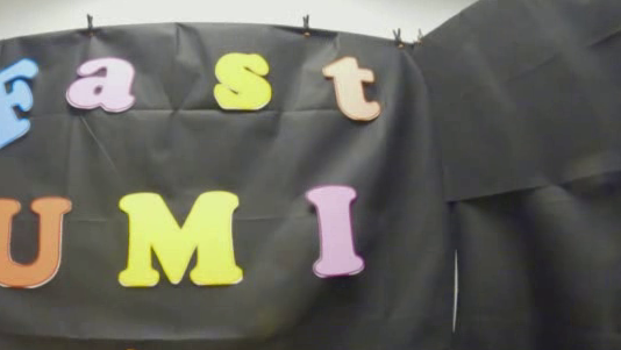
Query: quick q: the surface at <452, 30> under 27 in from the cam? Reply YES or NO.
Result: NO.
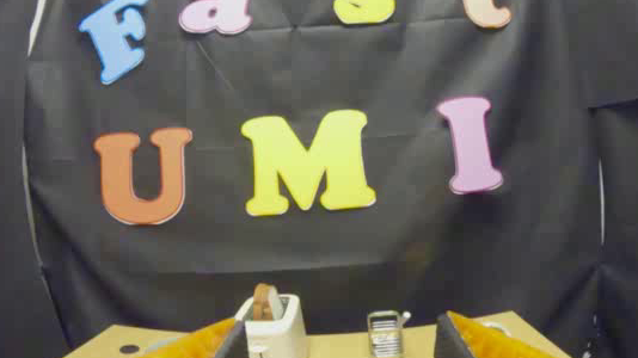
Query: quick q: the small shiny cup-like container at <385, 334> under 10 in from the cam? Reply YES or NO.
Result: NO.
